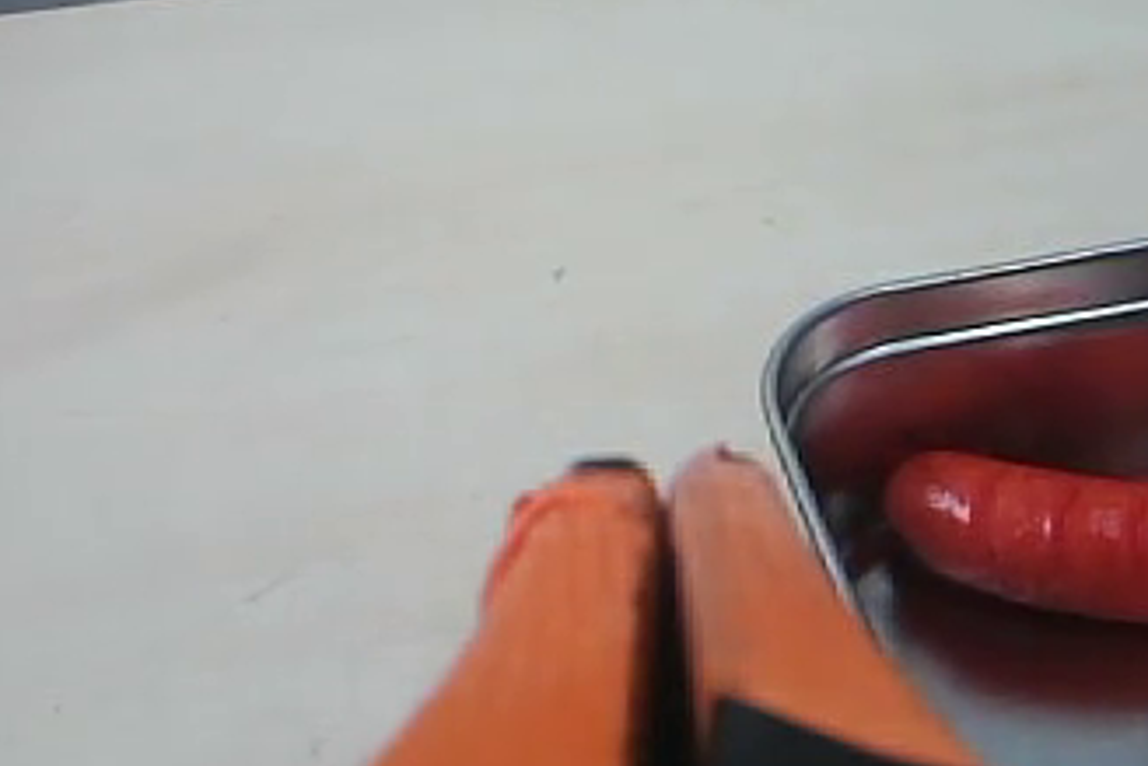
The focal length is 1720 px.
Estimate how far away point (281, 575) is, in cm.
39.0
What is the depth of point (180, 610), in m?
0.382
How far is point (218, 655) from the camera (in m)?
0.370
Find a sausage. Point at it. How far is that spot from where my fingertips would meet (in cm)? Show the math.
Where the fingertips would meet: at (665, 591), depth ≈ 12.0 cm
Sausage: at (1132, 550), depth ≈ 34.9 cm
Ahead = object depth − fingertip depth = 34.9 − 12.0 = 22.9 cm
Right of the fingertips ≈ 9.7 cm
Down from the fingertips ≈ 5.3 cm
Straight-line distance = √(ahead² + right² + down²) = √(22.9² + 9.7² + 5.3²) = 25.4 cm
